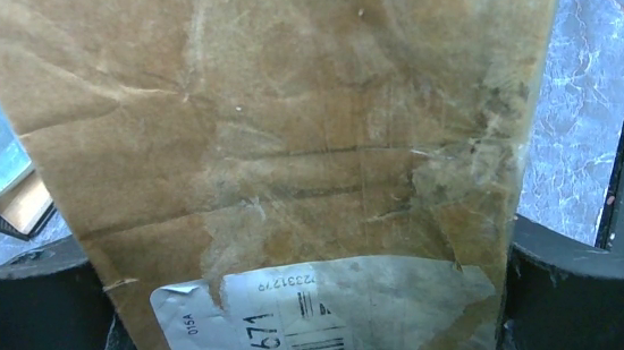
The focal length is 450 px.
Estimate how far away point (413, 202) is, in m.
0.073
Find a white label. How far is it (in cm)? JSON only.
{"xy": [314, 325], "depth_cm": 8.2}
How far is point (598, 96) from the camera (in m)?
0.326
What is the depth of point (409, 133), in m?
0.068
